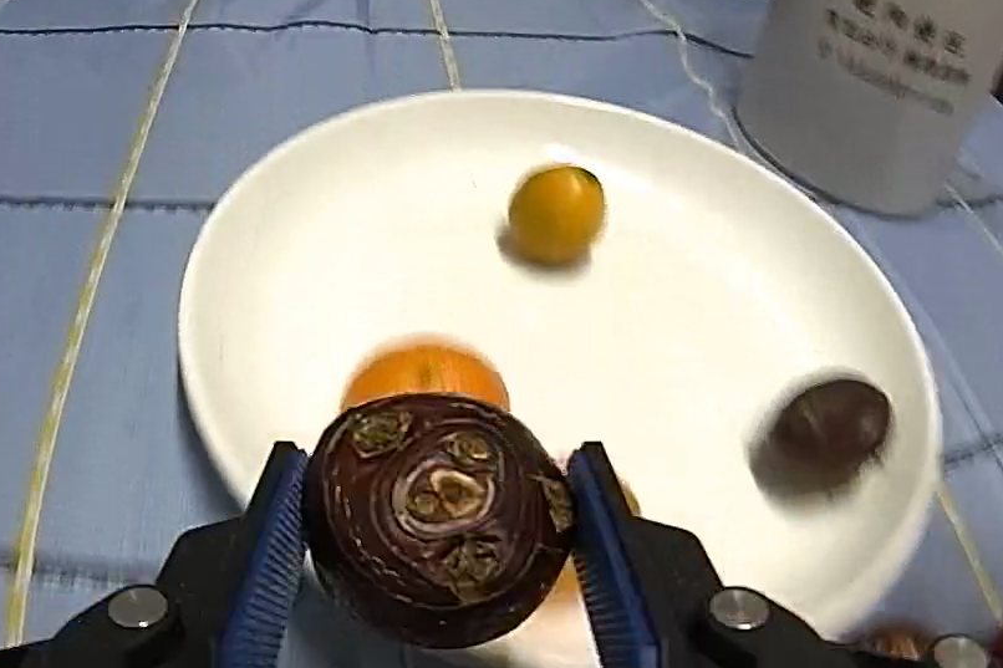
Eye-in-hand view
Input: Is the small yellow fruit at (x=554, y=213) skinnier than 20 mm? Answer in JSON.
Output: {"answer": false}
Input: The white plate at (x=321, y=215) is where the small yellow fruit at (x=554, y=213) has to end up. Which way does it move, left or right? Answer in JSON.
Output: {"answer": "left"}
